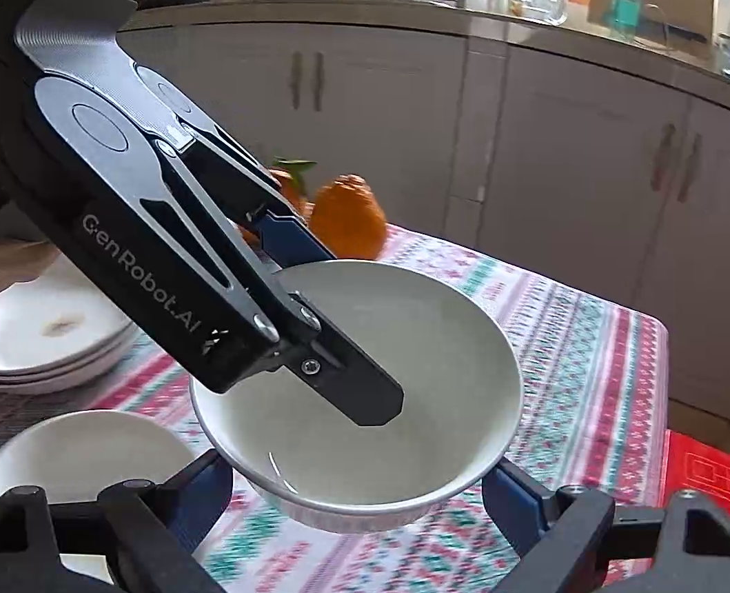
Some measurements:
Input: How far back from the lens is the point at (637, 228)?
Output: 38.3 in
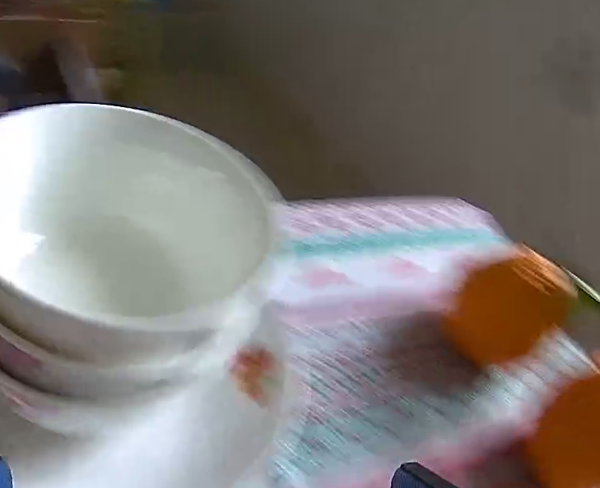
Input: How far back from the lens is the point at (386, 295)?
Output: 15.3 in
